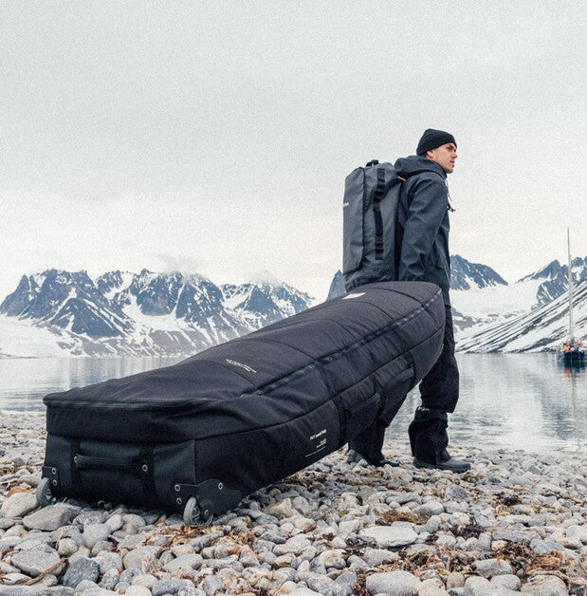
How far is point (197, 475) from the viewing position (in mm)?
3611

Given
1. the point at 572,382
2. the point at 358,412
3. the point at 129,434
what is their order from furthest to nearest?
the point at 572,382 → the point at 358,412 → the point at 129,434

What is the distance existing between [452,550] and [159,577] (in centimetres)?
152

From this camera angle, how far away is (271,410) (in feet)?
12.8

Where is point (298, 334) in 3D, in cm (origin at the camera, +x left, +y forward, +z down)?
(-4, 466, 28)

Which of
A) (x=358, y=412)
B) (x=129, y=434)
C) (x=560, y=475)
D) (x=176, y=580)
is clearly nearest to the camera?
(x=176, y=580)

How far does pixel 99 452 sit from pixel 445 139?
176 inches

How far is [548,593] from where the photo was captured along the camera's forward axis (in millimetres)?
2721

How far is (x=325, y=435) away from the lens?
432 centimetres

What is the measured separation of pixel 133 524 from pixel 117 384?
892 mm

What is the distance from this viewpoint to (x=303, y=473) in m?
5.71

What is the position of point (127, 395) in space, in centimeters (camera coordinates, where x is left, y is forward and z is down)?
(103, 379, 60)

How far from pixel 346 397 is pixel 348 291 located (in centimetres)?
184

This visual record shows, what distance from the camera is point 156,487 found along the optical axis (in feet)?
12.1

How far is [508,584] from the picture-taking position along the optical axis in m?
2.85

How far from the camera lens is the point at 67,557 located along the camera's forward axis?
10.8 feet

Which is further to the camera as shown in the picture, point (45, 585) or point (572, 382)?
point (572, 382)

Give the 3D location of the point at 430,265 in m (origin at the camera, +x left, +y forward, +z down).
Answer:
(-1.30, 5.86, -0.31)

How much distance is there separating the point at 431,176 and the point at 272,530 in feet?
11.9

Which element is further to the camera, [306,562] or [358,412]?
[358,412]

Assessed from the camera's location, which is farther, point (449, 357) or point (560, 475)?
point (560, 475)

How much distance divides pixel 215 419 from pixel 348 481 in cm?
215

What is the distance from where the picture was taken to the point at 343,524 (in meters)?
3.73
